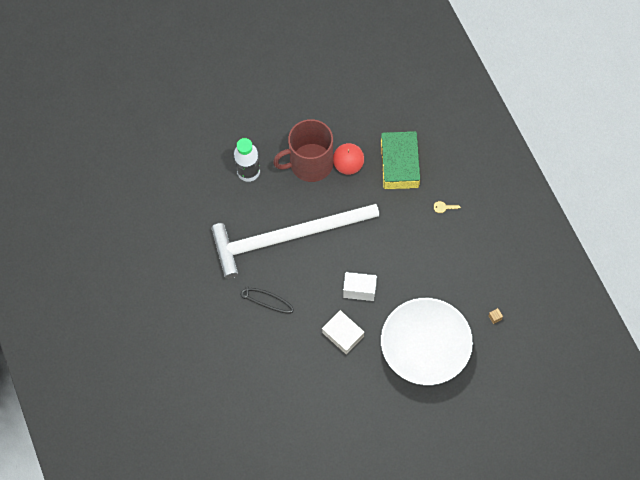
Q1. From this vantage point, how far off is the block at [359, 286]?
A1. I'd say 2.35 m.

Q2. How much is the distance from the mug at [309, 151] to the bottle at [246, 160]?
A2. About 0.16 m apart.

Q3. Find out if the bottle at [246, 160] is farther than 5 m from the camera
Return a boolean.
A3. False

